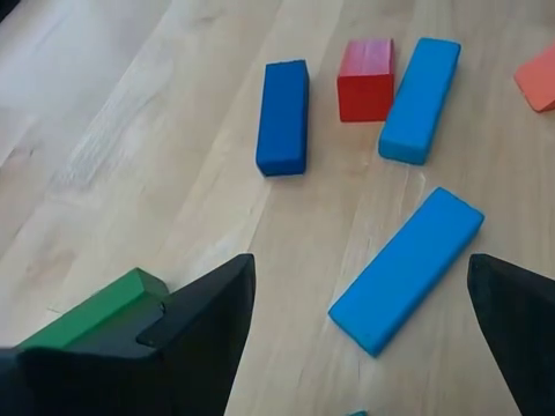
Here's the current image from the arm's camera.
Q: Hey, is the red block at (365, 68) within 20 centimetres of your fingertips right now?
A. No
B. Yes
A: B
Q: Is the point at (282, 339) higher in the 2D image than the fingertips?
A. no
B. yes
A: A
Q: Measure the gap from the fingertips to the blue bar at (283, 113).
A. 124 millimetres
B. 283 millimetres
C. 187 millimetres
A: A
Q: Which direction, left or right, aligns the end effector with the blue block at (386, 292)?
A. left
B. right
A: B
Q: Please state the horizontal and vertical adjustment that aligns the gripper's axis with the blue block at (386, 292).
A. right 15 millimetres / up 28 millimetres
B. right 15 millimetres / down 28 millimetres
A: B
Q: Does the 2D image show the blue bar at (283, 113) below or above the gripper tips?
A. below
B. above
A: B
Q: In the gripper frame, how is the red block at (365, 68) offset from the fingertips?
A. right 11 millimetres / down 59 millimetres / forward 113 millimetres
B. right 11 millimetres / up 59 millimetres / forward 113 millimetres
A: B
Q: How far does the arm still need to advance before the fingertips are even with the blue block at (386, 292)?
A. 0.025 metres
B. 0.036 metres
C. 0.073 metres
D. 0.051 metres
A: B
